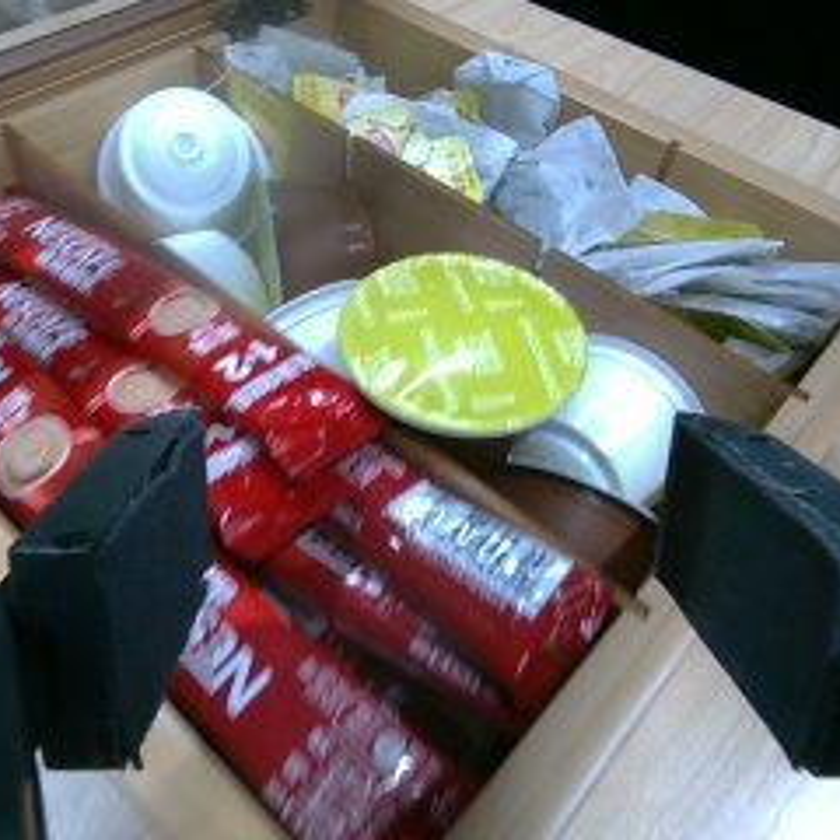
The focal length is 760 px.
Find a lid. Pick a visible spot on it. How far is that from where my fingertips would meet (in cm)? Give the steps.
Where the fingertips would meet: at (425, 471), depth: about 11.4 cm
Lid: at (460, 334), depth: about 15.9 cm
Ahead = object depth - fingertip depth = 15.9 - 11.4 = 4.5 cm
Right of the fingertips: about 1.1 cm
Down from the fingertips: about -2.6 cm
Total distance = sqrt(ahead^2 + right^2 + down^2) = sqrt(4.5^2 + 1.1^2 + (-2.6)^2) = 5.3 cm
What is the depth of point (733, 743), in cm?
19.2
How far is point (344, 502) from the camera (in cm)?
14.7
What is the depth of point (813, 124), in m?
0.380
